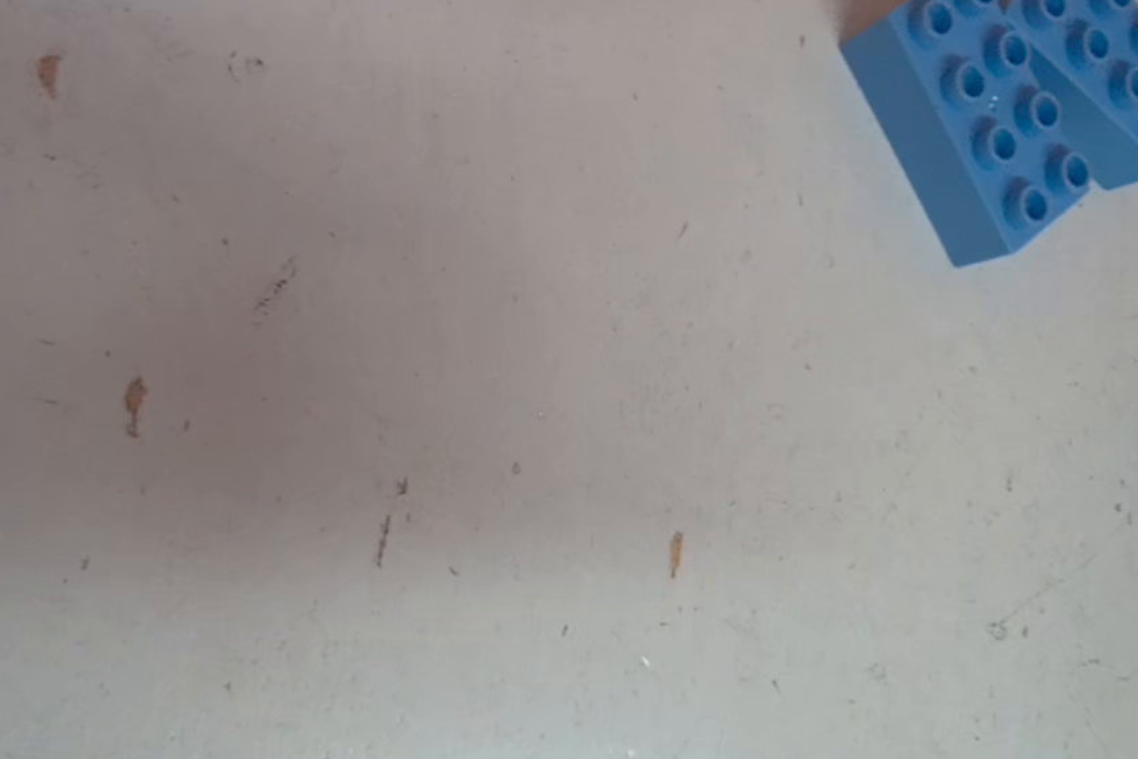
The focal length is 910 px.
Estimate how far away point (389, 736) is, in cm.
19.1
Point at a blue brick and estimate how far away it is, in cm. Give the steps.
Pixel: (946, 77)
Opposite edges: (912, 0), (1033, 236)
Apparent size = √((1033 − 912)² + (236 − 0)²) = 265 px
Actual size ≈ 6.0 cm
Depth = focal length × actual size / apparent size = 910 × 6.0 / 265 = 20.6 cm
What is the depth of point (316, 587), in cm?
18.8
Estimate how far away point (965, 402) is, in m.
0.239
